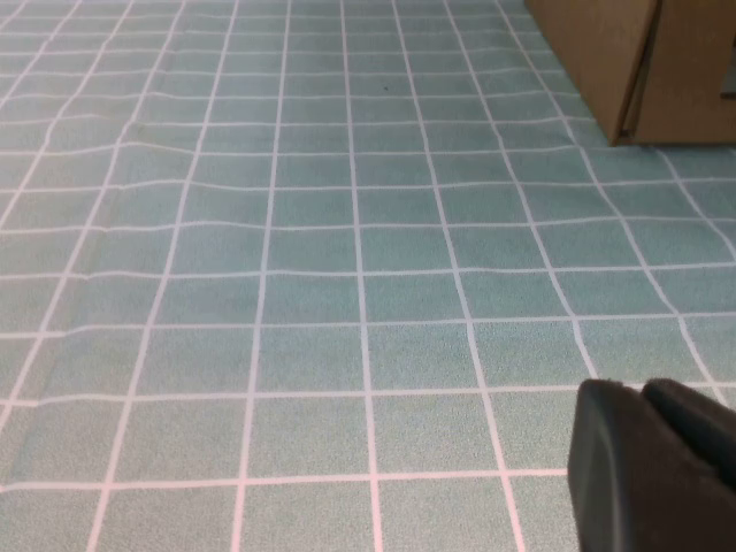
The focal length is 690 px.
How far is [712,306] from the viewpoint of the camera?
33.3 cm

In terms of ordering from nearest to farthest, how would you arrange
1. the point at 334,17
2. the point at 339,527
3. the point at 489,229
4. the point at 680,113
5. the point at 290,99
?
1. the point at 339,527
2. the point at 489,229
3. the point at 680,113
4. the point at 290,99
5. the point at 334,17

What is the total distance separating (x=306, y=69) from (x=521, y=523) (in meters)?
0.382

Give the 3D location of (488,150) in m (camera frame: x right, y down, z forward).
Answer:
(0.080, -0.085, 0.439)

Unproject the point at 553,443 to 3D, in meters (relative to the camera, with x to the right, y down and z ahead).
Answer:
(0.075, 0.061, 0.271)

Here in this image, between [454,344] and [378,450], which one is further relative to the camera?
[454,344]

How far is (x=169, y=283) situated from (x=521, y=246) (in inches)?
7.07

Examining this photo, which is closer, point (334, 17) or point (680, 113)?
point (680, 113)

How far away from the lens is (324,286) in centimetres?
33.7

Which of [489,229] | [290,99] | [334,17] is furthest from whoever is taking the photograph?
[334,17]

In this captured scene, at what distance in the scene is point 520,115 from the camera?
0.475 meters

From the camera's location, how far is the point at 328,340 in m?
0.309

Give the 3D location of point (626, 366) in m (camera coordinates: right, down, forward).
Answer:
(0.114, 0.035, 0.303)

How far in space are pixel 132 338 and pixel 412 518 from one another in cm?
14.6

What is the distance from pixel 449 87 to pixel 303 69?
0.110m

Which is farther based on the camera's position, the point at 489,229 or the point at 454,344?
the point at 489,229

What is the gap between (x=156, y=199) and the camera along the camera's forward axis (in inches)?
15.33

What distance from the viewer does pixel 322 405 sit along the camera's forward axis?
0.282 meters

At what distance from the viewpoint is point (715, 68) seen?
41.0 cm

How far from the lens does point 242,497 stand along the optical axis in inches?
9.84

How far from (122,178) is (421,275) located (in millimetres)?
186

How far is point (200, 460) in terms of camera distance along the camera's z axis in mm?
261

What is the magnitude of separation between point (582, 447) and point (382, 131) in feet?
1.196
